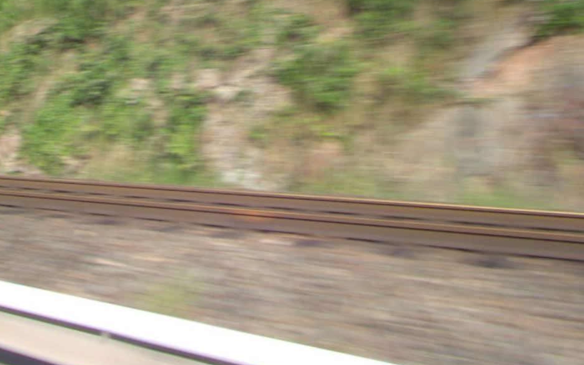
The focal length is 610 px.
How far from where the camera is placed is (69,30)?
37.8ft

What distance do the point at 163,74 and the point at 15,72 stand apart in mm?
4063

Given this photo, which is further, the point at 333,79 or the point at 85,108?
the point at 85,108

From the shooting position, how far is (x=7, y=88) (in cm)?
1214

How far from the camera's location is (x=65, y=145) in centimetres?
1140

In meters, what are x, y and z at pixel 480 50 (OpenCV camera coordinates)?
(2.48, -1.71, 8.55)

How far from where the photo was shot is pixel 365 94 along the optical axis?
9.27 m

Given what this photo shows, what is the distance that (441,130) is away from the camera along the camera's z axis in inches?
340

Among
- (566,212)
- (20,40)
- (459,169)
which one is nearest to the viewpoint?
(566,212)

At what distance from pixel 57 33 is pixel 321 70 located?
577 centimetres

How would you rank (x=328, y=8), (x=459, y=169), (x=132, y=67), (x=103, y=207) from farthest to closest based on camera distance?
(x=132, y=67)
(x=328, y=8)
(x=459, y=169)
(x=103, y=207)

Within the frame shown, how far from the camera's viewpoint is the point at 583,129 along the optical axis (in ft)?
26.4

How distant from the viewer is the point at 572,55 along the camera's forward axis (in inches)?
323

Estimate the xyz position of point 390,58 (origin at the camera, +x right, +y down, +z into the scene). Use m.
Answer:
(1.42, -1.77, 9.29)

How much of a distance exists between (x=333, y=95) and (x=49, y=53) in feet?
20.8

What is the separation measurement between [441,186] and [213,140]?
3628 millimetres

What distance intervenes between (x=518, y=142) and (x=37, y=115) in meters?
8.65

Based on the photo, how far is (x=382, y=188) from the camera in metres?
8.69

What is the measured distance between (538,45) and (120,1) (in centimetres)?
718

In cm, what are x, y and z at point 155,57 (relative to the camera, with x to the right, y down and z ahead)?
(-244, -215, 1065)

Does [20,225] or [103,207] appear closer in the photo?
[20,225]

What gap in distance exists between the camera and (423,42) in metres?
9.02

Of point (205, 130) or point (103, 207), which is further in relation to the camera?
point (205, 130)
